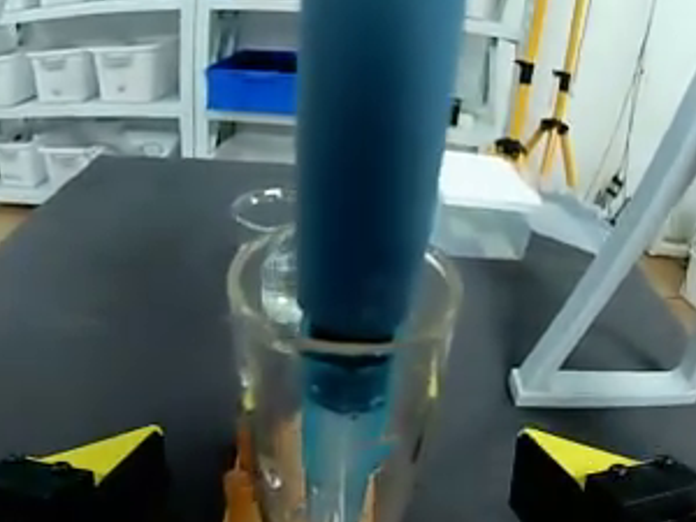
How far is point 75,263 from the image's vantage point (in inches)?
15.69

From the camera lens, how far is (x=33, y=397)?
0.865 ft

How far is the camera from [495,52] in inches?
77.46

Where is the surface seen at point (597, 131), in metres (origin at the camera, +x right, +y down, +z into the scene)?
(1.263, -0.660, 2.195)

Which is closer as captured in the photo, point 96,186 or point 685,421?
point 685,421

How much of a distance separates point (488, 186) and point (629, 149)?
2246mm

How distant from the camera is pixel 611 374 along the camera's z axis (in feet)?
1.034

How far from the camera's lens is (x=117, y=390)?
28.3cm

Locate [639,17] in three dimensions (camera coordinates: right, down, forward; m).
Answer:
(1.430, -1.197, 1.877)

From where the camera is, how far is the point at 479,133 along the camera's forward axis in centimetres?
175.7

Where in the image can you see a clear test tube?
[335,421]

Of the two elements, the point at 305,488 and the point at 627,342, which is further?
the point at 627,342

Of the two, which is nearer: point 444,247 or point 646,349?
point 646,349

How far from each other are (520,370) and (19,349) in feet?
1.181

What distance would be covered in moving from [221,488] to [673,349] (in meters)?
0.387

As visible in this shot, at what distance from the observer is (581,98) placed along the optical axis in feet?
6.954

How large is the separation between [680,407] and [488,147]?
155.5 centimetres

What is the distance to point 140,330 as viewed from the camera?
0.337m
